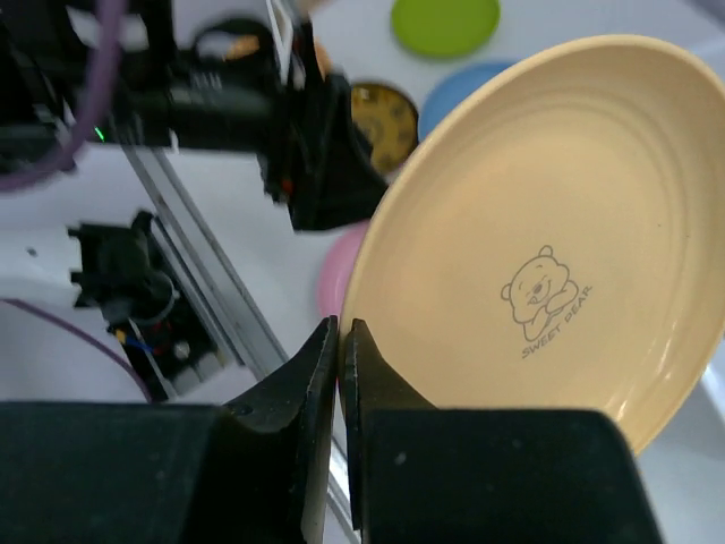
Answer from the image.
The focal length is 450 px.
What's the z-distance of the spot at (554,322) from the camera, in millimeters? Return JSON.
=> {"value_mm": 189}
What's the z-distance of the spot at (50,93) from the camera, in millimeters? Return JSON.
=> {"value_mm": 220}
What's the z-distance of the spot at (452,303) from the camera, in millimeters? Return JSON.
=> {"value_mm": 166}
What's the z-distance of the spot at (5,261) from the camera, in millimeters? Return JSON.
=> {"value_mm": 367}
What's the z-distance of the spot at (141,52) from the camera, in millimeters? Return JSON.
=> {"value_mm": 214}
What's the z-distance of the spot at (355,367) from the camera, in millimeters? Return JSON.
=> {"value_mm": 99}
